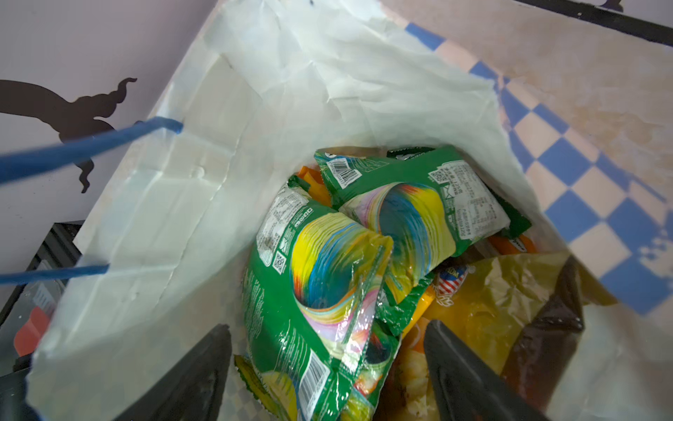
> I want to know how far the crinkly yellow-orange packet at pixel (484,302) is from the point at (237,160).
18.2 cm
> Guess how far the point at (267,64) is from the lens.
12.9 cm
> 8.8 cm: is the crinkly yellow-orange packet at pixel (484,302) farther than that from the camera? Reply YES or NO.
YES
